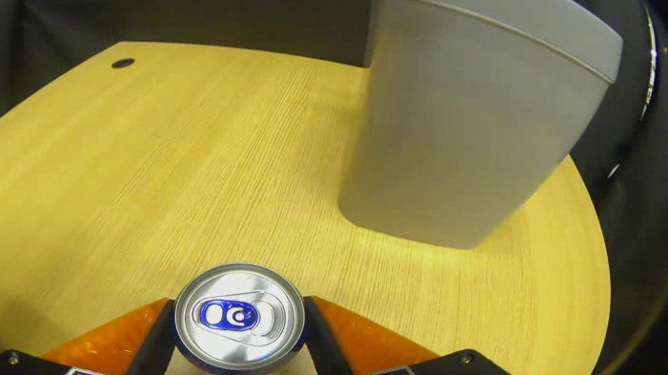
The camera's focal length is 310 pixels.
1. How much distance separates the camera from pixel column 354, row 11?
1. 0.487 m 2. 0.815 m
1
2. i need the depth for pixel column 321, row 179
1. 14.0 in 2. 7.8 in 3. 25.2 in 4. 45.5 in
1
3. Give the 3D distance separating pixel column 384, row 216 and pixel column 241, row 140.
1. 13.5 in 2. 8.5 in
2
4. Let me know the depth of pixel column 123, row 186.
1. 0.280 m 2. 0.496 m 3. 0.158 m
1
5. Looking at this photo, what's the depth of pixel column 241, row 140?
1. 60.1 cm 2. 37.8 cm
2
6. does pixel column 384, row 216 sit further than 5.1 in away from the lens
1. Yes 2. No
1
